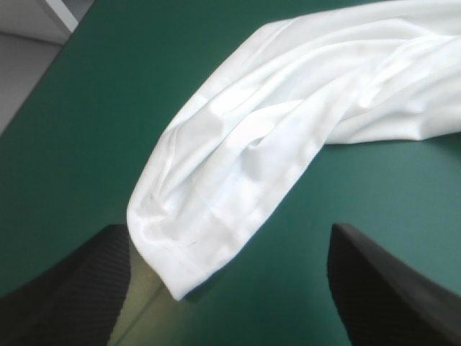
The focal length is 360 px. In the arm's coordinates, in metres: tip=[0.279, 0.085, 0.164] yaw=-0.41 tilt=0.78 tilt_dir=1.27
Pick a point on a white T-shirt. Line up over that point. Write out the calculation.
White T-shirt: pixel (238, 159)
Going straight down, the gripper lands at: (249, 273)
Offset right in the image ≈ -0.004 m
Offset up in the image ≈ 0.068 m
Image right, in the arm's axes = (cos(yaw), sin(yaw)) = (cos(-0.41), sin(-0.41)) = (0.917, -0.399)
Image up, in the arm's axes = (-sin(yaw), cos(yaw)) = (0.399, 0.917)
Move = offset right * image right + offset up * image up = -0.004 * (0.917, -0.399) + 0.068 * (0.399, 0.917) = (0.023, 0.064) m
Target = tip + move = (0.279, 0.085) + (0.023, 0.064) = (0.302, 0.149) m
Distance to move = sqrt(0.023^2 + 0.064^2) = 0.068 m
Already lined up (within 0.02 m)? 0.068 >= 0.02, so no
